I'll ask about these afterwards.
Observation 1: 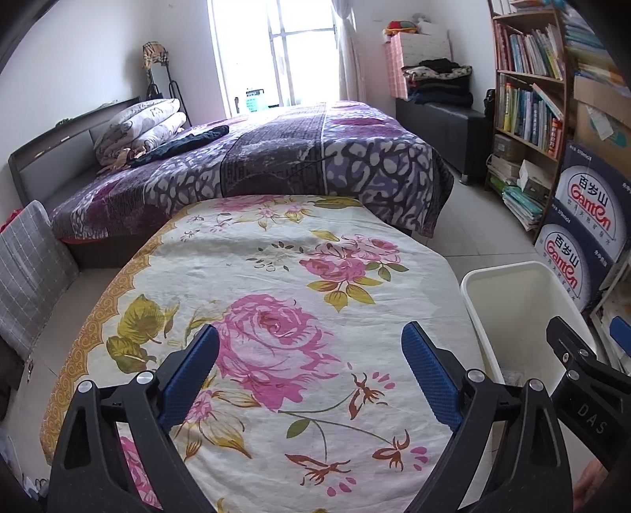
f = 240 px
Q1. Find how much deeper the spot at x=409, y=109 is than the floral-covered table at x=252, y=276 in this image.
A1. About 1298 mm.

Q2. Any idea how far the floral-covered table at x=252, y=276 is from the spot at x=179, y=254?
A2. About 181 mm.

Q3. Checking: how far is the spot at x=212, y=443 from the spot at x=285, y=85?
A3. About 2788 mm.

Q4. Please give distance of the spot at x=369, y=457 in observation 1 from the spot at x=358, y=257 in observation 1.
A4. About 269 mm.

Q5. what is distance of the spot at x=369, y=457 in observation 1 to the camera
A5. About 157 mm.

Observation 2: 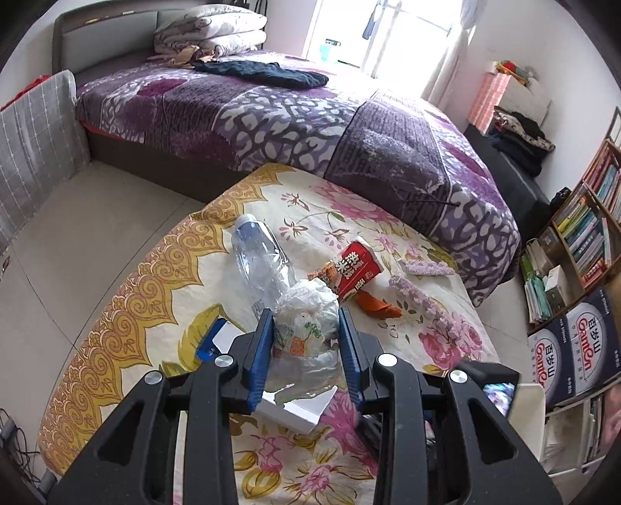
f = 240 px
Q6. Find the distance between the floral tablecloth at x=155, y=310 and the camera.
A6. About 247 mm.

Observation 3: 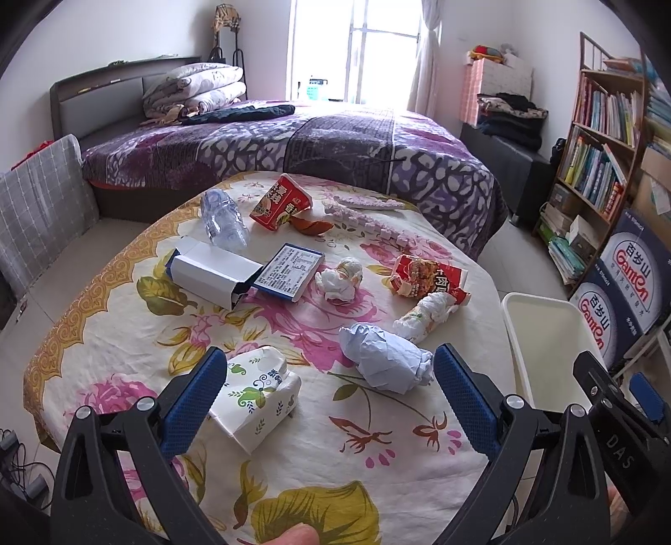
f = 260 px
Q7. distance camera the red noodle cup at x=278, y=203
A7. About 393 mm.

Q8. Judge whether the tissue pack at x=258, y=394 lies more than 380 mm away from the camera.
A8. Nope.

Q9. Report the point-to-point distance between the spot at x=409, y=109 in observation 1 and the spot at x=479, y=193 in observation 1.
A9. About 1118 mm.

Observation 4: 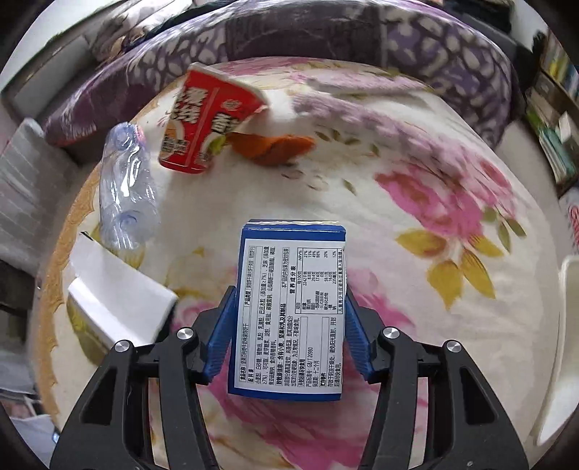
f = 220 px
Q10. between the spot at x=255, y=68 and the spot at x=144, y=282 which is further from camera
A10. The spot at x=255, y=68.

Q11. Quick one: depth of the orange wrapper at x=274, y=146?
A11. About 157 mm.

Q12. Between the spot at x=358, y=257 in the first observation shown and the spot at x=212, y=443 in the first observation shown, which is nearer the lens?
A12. The spot at x=212, y=443 in the first observation shown.

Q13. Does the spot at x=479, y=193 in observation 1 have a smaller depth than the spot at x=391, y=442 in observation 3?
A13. Nope.

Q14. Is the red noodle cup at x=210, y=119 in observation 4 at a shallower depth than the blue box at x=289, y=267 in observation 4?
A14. Nope.

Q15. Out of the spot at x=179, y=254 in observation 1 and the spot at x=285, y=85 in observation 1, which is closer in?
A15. The spot at x=179, y=254 in observation 1.

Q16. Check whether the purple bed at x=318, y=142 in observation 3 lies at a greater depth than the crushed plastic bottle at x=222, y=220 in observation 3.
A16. Yep.

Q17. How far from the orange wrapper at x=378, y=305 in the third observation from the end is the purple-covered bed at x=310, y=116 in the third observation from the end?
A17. About 429 mm.

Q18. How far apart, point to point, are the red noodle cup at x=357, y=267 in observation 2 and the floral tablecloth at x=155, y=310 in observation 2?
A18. About 258 mm.

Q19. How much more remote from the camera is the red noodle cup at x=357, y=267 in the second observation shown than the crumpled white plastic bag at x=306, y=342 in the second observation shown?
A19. About 183 mm.

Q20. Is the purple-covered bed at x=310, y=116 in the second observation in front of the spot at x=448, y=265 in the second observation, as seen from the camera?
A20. Nope.

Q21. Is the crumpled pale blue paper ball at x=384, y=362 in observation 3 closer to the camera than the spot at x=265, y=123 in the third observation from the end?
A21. Yep.

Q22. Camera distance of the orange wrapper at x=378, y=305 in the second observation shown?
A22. About 306 mm.

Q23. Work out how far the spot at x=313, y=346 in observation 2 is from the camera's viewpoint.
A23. About 106 mm.

